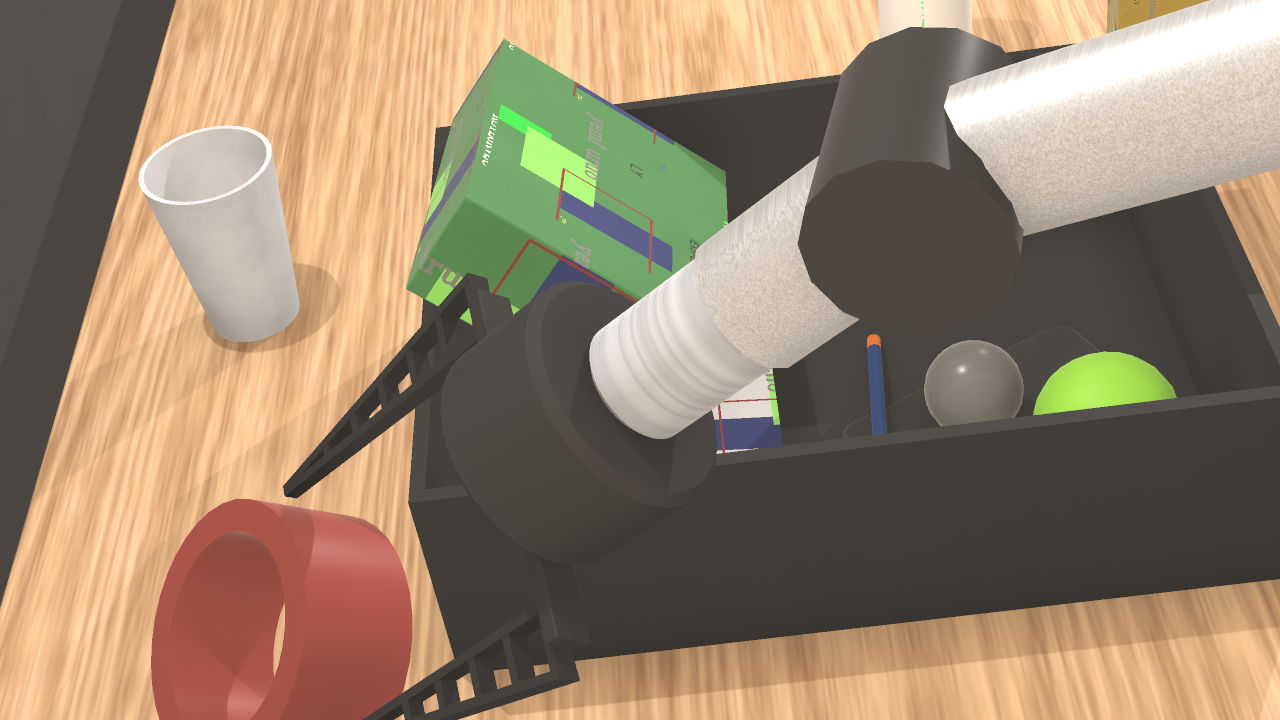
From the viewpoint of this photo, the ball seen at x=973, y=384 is 0.953 m away.
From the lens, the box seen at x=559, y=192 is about 0.917 m away.
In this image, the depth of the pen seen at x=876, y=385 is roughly 1.016 m.
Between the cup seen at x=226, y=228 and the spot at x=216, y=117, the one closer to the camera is the cup seen at x=226, y=228.
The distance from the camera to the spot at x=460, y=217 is 0.858 m.
